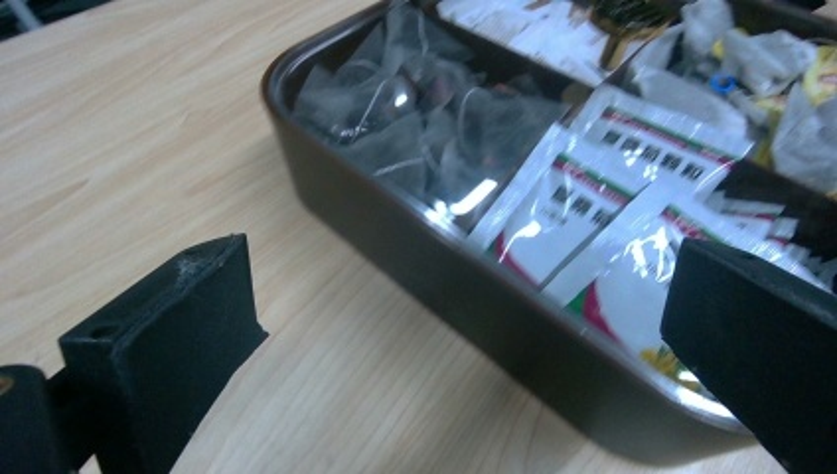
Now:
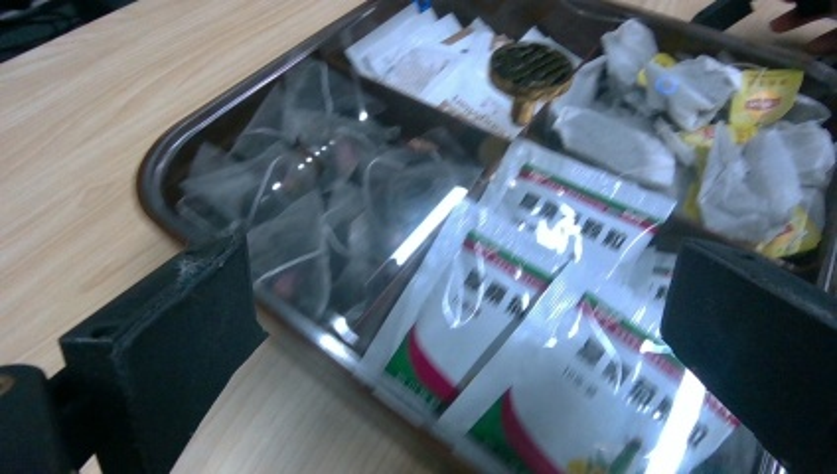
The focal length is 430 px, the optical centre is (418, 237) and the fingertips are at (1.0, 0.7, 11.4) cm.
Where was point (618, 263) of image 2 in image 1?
[695, 191]
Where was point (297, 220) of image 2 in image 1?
[401, 133]
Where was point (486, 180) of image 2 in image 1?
[575, 113]
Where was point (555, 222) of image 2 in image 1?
[637, 153]
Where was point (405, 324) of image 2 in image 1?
[495, 230]
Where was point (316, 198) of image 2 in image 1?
[417, 118]
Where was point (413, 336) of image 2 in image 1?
[501, 241]
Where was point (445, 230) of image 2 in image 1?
[535, 152]
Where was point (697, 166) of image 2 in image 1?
[769, 126]
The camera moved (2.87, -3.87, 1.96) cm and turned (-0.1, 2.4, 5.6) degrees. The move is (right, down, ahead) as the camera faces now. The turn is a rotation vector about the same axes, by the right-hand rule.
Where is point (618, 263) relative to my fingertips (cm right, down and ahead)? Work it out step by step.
Same point in image 1: (695, 191)
Lens distortion: small
With the camera's turn undone = (695, 191) rotated by (0.1, -2.4, -5.6) degrees = (665, 166)
Disparity in y = 166 - 263 = -97 px
Pixels from centre = 166 - 237 = -71 px
Depth = (focal length × move down - pixels from centre × move ahead) / disparity = (430 × (-3.87) - (-71) × 1.96) / (-97) = (-1664.1 - (-139.16)) / (-97) = -1524.94 / (-97) = 15.7 cm
Right of the camera = (x - centre x) × depth / focal length = (618 - 418) × 15.7 / 430 = 7.3 cm
Down from the camera = (y - centre y) × depth / focal length = (263 - 237) × 15.7 / 430 = 0.9 cm
From the fingertips = (right, down, depth) - fingertips = (7.3, 0.9, 15.7) - (1.0, 0.7, 11.4) = (6.3, 0.2, 4.3) cm
Would the fingertips close on that exact spot? no
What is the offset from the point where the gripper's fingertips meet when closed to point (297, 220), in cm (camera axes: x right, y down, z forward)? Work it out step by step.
Same point in image 1: (401, 133)
Lens distortion: small
With the camera's turn undone = (401, 133) rotated by (0.1, -2.4, -5.6) degrees = (373, 135)
Disparity in y = 135 - 220 = -85 px
Pixels from centre = 135 - 237 = -102 px
Depth = (focal length × move down - pixels from centre × move ahead) / disparity = (430 × (-3.87) - (-102) × 1.96) / (-85) = (-1664.1 - (-199.92)) / (-85) = -1464.18 / (-85) = 17.2 cm
Right of the camera = (x - centre x) × depth / focal length = (297 - 418) × 17.2 / 430 = -4.8 cm
Down from the camera = (y - centre y) × depth / focal length = (220 - 237) × 17.2 / 430 = -0.7 cm
From the fingertips = (right, down, depth) - fingertips = (-4.8, -0.7, 17.2) - (1.0, 0.7, 11.4) = (-5.8, -1.4, 5.8) cm
Would the fingertips close on that exact spot? no
